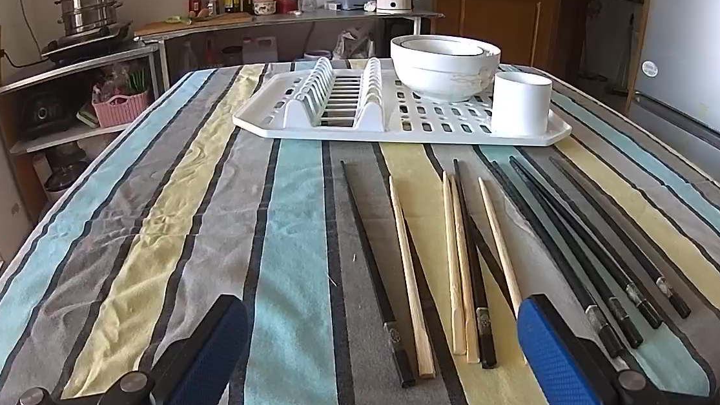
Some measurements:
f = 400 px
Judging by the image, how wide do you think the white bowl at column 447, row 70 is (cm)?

The white bowl at column 447, row 70 measures 14 centimeters across.

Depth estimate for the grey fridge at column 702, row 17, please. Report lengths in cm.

From the viewpoint of this photo, the grey fridge at column 702, row 17 is 74 centimeters away.

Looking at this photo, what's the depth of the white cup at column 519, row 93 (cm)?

The camera sees the white cup at column 519, row 93 at a depth of 40 centimeters.

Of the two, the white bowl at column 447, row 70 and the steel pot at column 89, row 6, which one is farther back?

Of the white bowl at column 447, row 70 and the steel pot at column 89, row 6, the one sitting further away is the steel pot.

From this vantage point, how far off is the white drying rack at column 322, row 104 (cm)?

In this image, the depth of the white drying rack at column 322, row 104 is roughly 49 centimeters.

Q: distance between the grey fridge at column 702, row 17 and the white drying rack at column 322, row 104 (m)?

A straight line from the grey fridge at column 702, row 17 to the white drying rack at column 322, row 104 would be 1.05 meters long.

